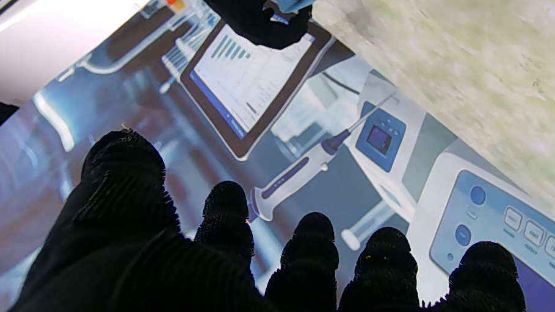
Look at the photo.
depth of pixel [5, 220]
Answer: 103.4 centimetres or so.
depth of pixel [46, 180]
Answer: 103.2 centimetres or so.
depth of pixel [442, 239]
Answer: 56.0 centimetres or so.
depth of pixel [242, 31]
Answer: 41.6 centimetres or so.
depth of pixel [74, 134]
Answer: 106.0 centimetres or so.
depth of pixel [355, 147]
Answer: 69.1 centimetres or so.
